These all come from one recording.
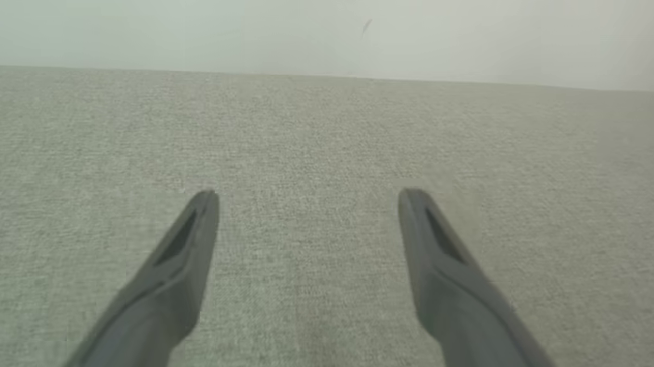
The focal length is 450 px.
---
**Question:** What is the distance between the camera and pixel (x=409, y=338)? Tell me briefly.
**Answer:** Estimated at 6.1 in.

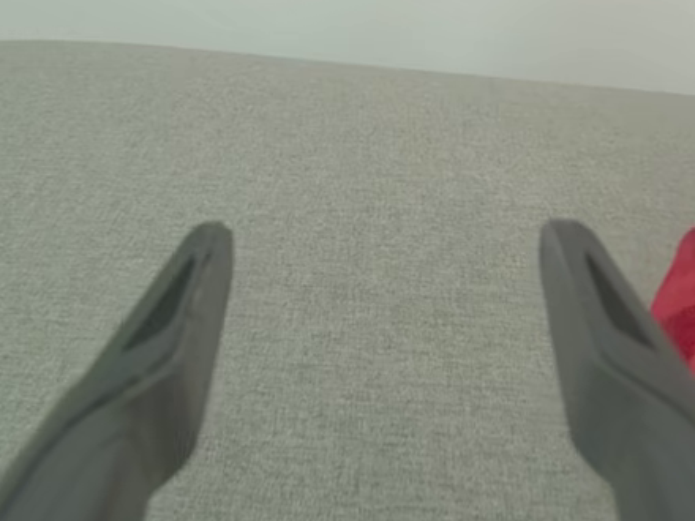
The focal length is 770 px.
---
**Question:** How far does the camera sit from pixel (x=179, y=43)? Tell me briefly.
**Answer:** About 26.6 in.

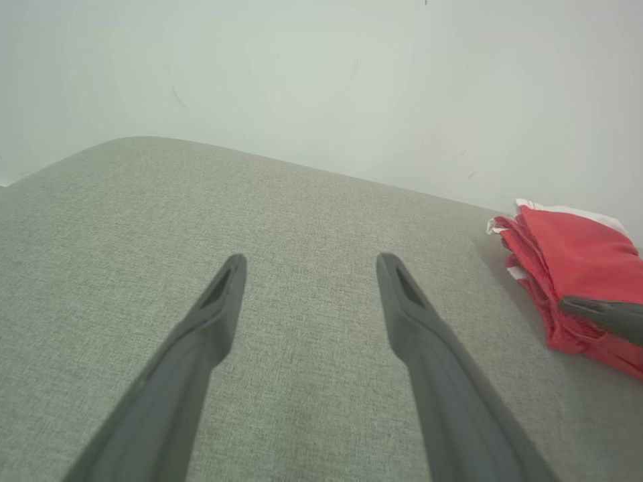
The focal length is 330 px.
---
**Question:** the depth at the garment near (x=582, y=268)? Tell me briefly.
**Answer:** About 10.6 in.

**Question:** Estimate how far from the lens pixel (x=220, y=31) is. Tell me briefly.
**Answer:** I'd estimate 21.9 in.

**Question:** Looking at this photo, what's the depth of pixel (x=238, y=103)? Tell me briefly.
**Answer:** Pixel (x=238, y=103) sits about 24.1 in away.

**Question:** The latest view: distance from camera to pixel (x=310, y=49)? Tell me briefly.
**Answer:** I'd say 22.0 in.

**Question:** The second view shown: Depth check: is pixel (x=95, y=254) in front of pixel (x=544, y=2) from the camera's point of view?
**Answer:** yes

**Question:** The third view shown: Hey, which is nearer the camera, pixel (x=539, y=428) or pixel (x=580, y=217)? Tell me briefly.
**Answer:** The nearer one is pixel (x=539, y=428).

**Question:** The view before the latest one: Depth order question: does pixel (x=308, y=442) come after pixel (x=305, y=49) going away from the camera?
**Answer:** no

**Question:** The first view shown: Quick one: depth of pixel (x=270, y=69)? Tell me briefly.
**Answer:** It's roughly 20.6 in from the lens.

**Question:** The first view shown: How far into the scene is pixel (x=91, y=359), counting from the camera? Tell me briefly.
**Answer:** Estimated at 2.5 in.

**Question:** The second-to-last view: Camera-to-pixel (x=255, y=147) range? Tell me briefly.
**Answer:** Approximately 14.6 in.

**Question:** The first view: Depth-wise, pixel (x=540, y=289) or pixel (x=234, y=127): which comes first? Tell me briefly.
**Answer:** I'd say pixel (x=540, y=289).

